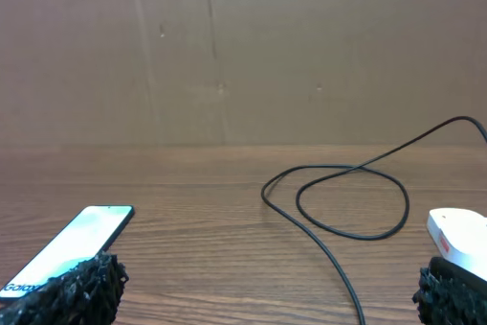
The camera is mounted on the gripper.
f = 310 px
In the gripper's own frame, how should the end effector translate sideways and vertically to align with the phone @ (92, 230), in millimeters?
left 238 mm; down 179 mm
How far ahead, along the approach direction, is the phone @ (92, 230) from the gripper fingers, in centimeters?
~24.8 cm
